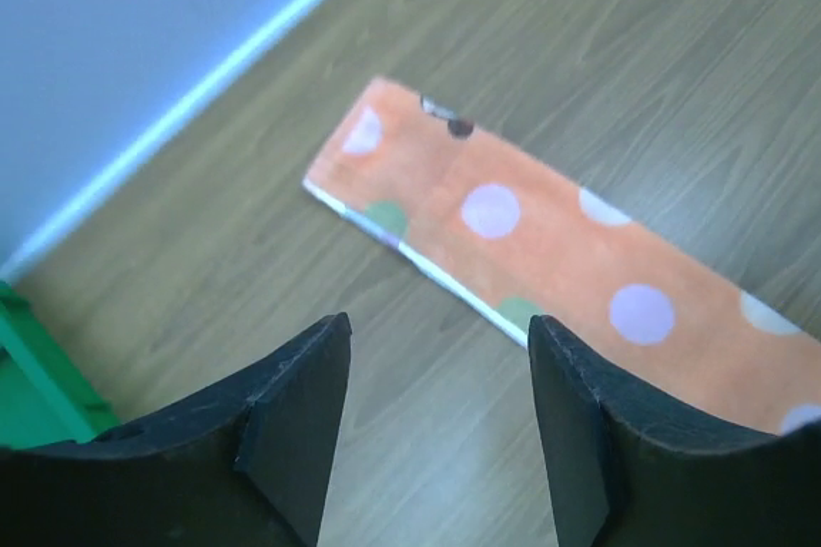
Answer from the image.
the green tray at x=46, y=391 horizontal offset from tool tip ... left 283 millimeters
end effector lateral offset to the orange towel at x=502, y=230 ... right 40 millimeters
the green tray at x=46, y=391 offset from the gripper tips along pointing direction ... 92 millimeters
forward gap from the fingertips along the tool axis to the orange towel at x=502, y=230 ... 214 millimeters
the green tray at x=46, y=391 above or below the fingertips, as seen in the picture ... below
